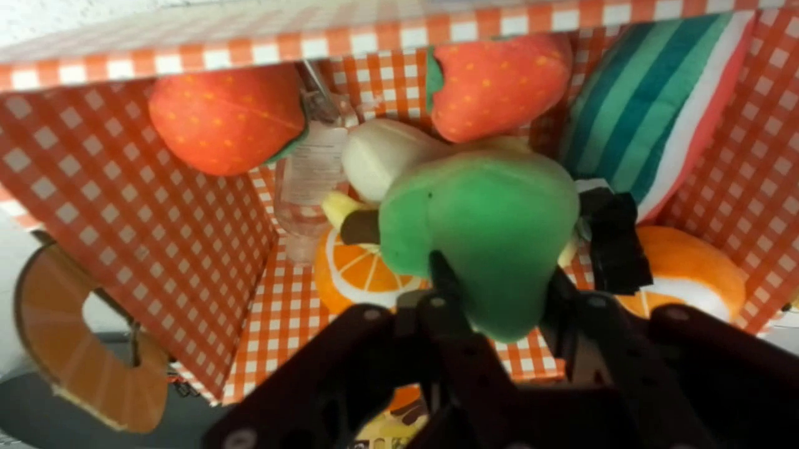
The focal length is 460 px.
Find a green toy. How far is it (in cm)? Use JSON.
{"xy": [480, 215], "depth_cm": 15.0}
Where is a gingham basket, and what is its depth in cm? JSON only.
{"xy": [155, 193], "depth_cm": 18.4}
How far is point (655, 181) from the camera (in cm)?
17.7
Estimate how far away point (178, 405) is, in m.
0.421
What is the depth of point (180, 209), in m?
0.198
